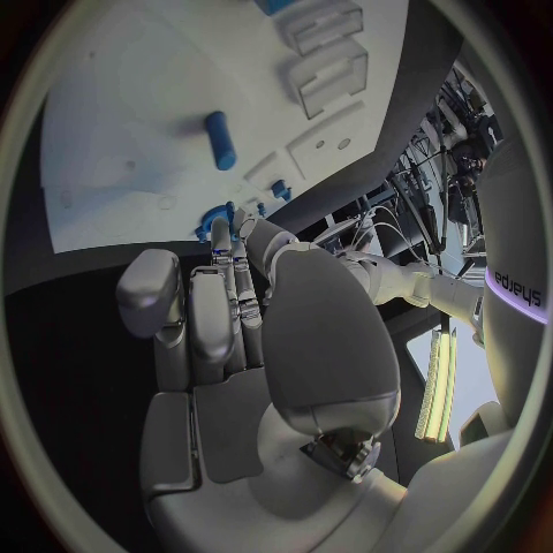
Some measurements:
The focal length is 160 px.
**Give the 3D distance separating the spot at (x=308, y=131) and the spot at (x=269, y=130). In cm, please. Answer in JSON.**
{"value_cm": 5.6}

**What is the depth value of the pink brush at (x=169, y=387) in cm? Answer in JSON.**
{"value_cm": null}

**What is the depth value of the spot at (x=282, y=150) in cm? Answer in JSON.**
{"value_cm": 17.8}

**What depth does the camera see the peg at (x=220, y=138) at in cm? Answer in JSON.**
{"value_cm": 8.9}

